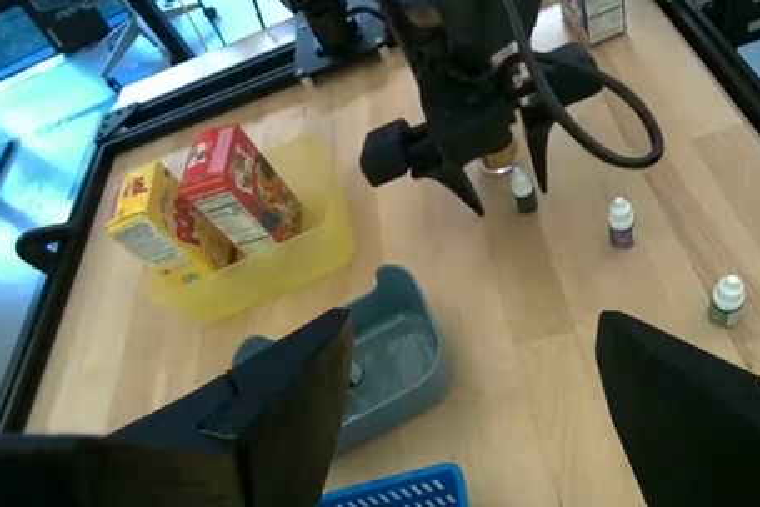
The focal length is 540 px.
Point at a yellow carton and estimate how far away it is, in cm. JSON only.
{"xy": [157, 225], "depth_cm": 44.5}
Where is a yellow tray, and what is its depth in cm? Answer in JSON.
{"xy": [315, 252], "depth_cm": 46.9}
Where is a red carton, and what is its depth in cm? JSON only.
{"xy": [235, 189], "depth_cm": 44.8}
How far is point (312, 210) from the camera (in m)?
0.557
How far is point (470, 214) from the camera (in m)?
0.486
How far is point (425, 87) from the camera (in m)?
0.370
